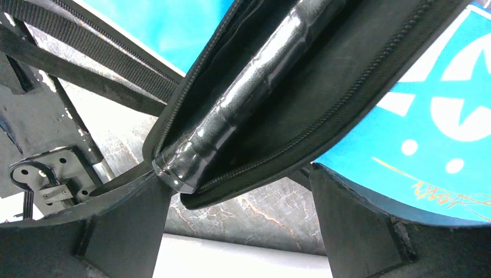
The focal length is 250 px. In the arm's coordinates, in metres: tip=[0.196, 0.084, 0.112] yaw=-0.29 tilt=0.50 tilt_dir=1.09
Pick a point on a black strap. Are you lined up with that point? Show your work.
Black strap: pixel (15, 47)
Going straight down, the gripper lands at: (241, 167)
Error right in the picture ≈ -0.175 m
Error up in the picture ≈ 0.064 m
Picture right, in the arm's axes = (cos(yaw), sin(yaw)) = (cos(-0.29), sin(-0.29)) = (0.958, -0.286)
Picture up, in the arm's axes = (-sin(yaw), cos(yaw)) = (0.286, 0.958)
Move = error right × picture right + error up × picture up = -0.175 × (0.958, -0.286) + 0.064 × (0.286, 0.958) = (-0.149, 0.111) m
Target = tip + move = (0.196, 0.084) + (-0.149, 0.111) = (0.047, 0.195) m
Distance to move = √((-0.149)² + 0.111²) = 0.186 m
Lined up (within 0.02 m)? 0.186 ≥ 0.02, so no
